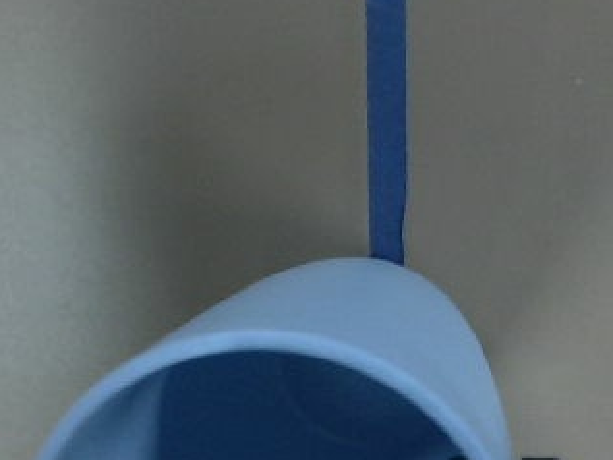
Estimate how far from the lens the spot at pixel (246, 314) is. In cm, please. 16.6 cm.
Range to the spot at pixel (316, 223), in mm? 242 mm.
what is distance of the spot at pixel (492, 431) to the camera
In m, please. 0.172 m.
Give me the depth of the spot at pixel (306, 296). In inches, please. 7.3 in.
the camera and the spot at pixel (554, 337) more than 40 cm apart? No.
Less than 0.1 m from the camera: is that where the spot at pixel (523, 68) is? No.
